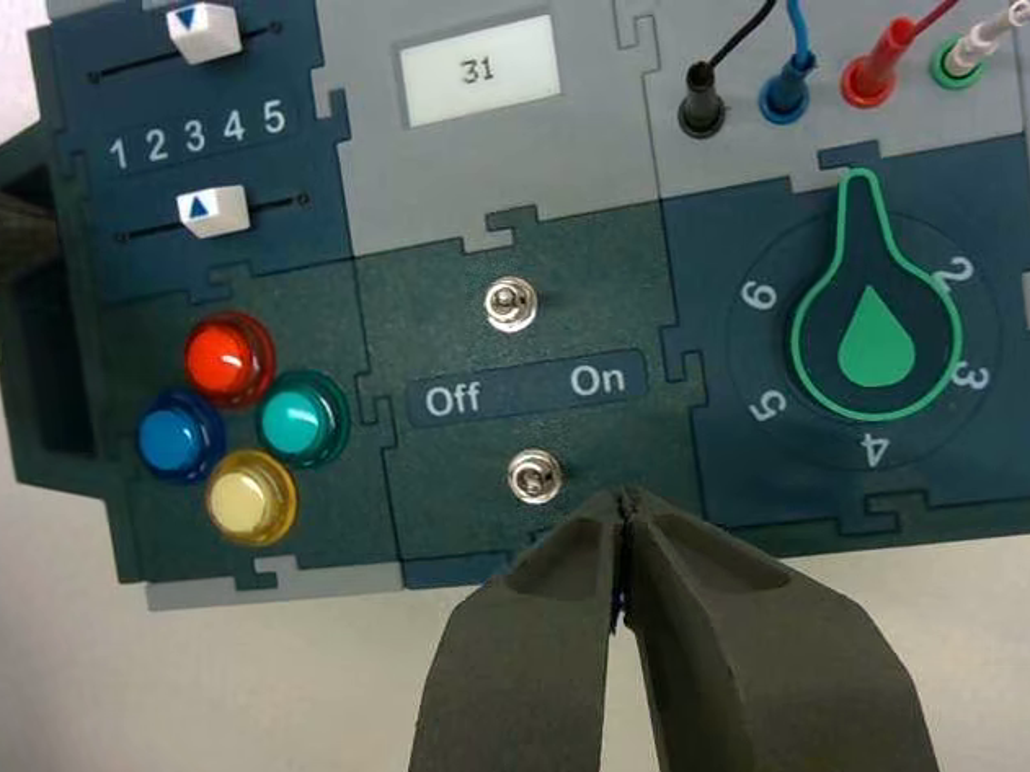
- In a Cartesian frame with y pointing up over the image, would subtracting the y of the green knob from the y of the bottom switch give a positive or negative number?
(A) positive
(B) negative
- (B) negative
- Cropping steadily from the left border, which object starts losing pixels first: the green knob or the bottom switch?
(A) the bottom switch
(B) the green knob
- (A) the bottom switch
- The arm sets a ruler down so it separates the green knob from the bottom switch. Which side of the ruler is the bottom switch on in the image, left or right?
(A) left
(B) right
- (A) left
- Scrolling through this picture from its lower end, which of the green knob or the bottom switch do you come across first?
(A) the bottom switch
(B) the green knob
- (A) the bottom switch
